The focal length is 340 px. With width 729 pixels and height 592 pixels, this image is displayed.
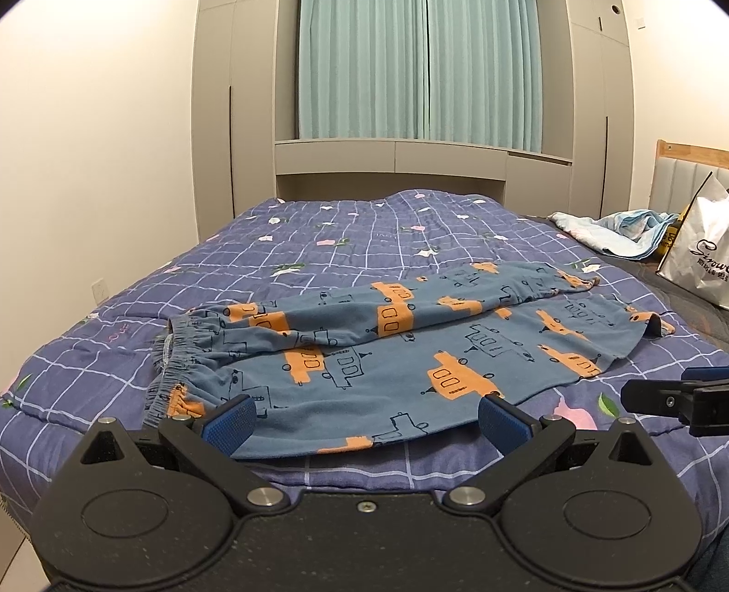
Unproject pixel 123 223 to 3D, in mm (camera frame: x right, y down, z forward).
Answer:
(-1131, -356, 1305)

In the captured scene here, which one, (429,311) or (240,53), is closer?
(429,311)

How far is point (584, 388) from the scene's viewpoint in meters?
0.250

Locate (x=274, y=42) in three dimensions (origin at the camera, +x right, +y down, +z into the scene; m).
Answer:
(-0.541, -1.531, 1.599)

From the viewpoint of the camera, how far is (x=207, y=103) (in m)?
1.739

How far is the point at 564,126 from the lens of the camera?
183.2 centimetres

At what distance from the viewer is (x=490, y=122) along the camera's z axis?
2149mm

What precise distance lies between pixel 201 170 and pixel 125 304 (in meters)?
1.770

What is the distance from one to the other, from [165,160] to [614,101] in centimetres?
285.5

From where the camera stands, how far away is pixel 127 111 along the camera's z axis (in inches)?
46.51

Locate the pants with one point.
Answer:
(385, 364)

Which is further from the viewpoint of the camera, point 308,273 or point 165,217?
point 165,217

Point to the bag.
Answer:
(700, 263)

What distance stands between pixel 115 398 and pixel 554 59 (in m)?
2.840

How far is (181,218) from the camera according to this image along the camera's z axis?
6.025 feet

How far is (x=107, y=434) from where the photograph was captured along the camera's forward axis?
0.072 metres

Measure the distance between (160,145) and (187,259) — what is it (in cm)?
133.7

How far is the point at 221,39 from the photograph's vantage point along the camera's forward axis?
1.574 meters

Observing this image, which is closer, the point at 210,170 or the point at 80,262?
the point at 80,262
